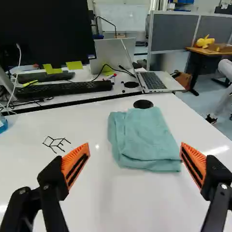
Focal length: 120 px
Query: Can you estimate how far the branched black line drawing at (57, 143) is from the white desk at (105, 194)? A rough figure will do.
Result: I get 0.22m.
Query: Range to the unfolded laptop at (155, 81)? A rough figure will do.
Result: Around 0.66m.
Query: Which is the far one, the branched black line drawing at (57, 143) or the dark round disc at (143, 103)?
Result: The farther one is the dark round disc.
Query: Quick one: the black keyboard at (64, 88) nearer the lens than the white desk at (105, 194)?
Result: No
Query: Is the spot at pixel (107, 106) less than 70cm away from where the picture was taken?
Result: Yes
